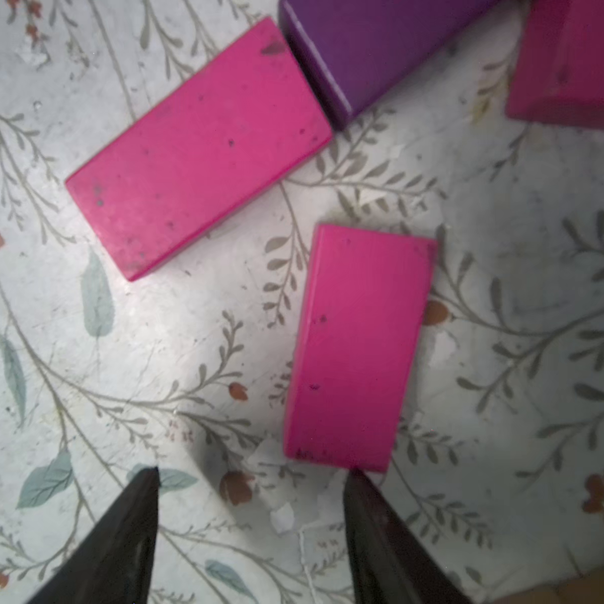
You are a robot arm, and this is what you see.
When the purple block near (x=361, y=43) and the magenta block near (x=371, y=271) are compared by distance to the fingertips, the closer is the magenta block.
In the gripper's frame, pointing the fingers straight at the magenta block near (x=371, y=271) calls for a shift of 0.027 m to the right and 0.057 m up.
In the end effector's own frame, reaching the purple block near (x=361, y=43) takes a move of 0.022 m to the right, 0.101 m up and 0.024 m forward.
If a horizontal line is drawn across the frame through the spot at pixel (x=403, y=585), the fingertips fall above it.
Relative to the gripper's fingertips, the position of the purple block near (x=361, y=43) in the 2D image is higher.
